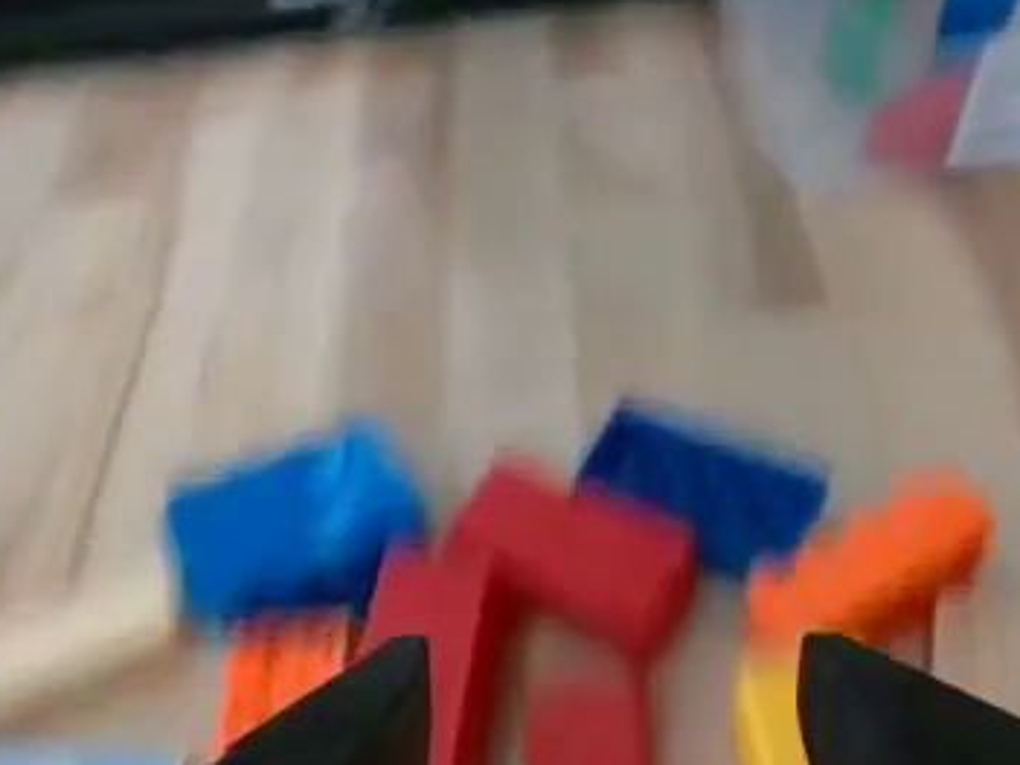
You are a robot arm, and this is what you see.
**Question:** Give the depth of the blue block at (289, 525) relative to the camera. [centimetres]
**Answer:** 25.0 centimetres

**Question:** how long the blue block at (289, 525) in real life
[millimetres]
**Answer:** 66 millimetres

